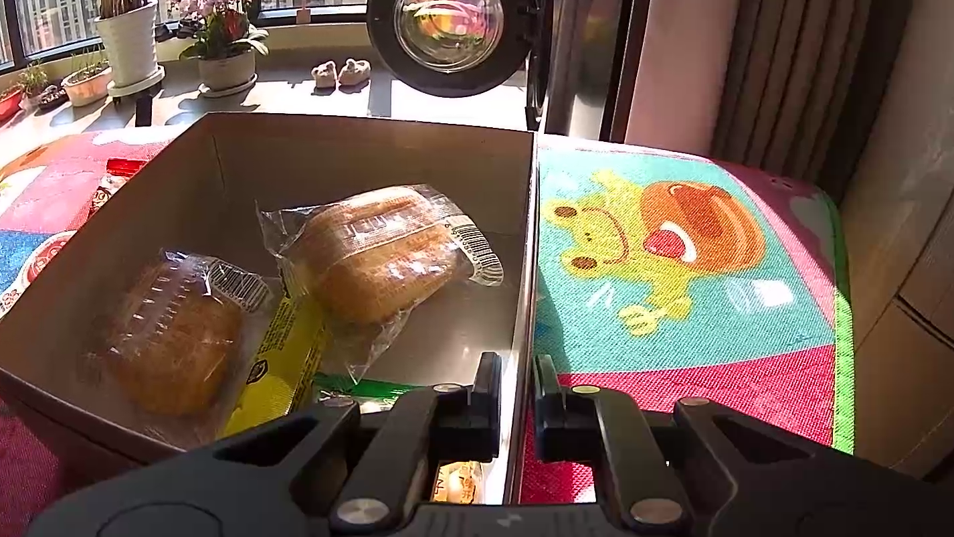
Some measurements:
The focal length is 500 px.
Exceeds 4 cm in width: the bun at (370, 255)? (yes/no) yes
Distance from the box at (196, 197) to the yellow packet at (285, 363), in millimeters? 134 mm
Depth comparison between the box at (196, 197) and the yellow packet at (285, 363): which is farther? the box
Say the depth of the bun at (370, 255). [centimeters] 19.5 cm
